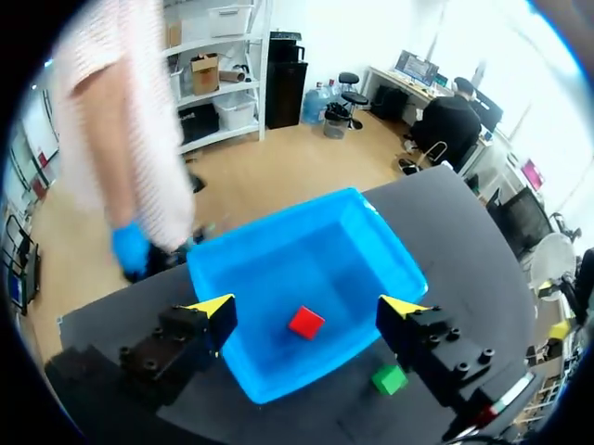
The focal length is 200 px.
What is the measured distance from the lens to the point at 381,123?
2138 millimetres

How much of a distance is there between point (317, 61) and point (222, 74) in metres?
0.992

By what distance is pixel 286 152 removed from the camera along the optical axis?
149.0 cm

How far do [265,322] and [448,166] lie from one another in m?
0.683

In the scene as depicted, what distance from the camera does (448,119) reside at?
105.3 centimetres

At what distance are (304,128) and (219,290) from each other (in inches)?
72.67

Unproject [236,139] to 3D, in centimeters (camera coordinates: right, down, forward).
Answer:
(-60.9, -76.5, 151.3)

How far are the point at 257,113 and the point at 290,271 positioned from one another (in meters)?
1.552

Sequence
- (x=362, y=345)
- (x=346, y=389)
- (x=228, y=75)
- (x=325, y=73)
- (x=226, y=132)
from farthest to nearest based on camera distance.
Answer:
(x=325, y=73), (x=226, y=132), (x=228, y=75), (x=346, y=389), (x=362, y=345)

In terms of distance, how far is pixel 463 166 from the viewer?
1479mm

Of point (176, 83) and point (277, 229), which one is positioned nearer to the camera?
point (277, 229)

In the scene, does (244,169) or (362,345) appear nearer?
(362,345)

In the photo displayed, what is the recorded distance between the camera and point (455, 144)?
45.88 inches

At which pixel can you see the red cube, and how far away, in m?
(306, 324), 0.192 m

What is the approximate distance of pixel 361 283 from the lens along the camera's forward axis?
10.12 inches

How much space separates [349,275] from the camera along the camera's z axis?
26.1cm

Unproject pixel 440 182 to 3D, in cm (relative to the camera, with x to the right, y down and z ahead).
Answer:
(37.3, -12.4, 43.9)

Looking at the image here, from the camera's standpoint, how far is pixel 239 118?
131.1 centimetres
